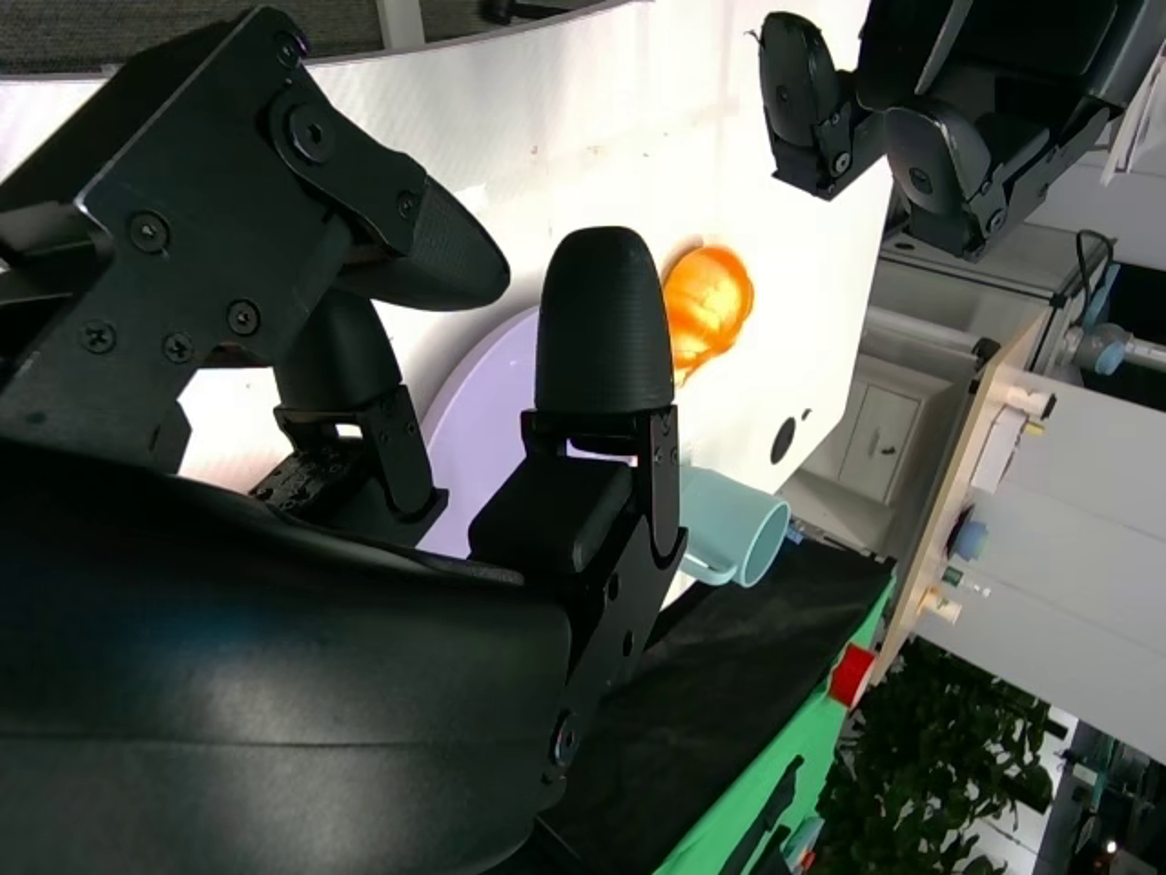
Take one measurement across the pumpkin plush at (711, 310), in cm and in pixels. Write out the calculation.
Physical span ≈ 7.8 cm
Edge pixels: (702, 244), (718, 356)
Span in pixels = sqrt((718 - 702)^2 + (356 - 244)^2) = 113 px
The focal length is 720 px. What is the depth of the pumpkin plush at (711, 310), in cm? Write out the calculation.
Distance from the camera = focal length * physical span / span in pixels = 720 * 7.8 / 113 = 49.7 cm
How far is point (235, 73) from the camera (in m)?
0.073
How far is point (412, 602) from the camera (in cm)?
7.2
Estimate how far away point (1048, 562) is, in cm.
223.1
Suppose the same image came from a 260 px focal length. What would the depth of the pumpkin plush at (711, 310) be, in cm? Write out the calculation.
Distance from the camera = focal length * physical span / span in pixels = 260 * 7.8 / 113 = 17.9 cm
